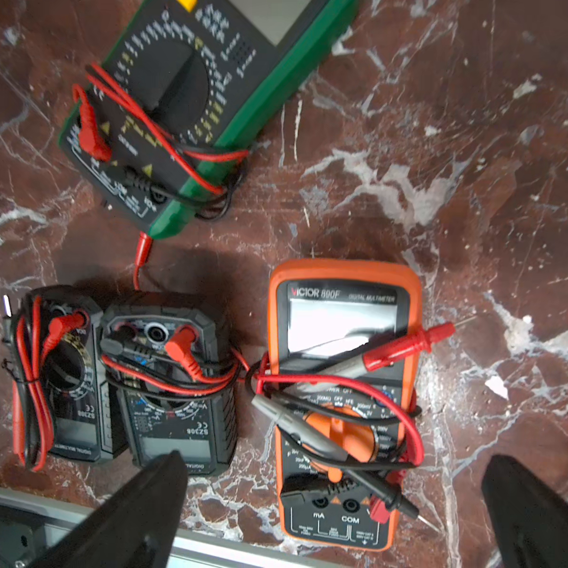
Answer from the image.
Prompt: Estimate how much forward motion is left before the fingertips draw even with the orange multimeter at (344, 306). No need to be exact.
Response: Around 80 mm

Prompt: What left-right shift would put the TCP in line with the orange multimeter at (344, 306)? No need to be exact.
Response: Right 5 mm

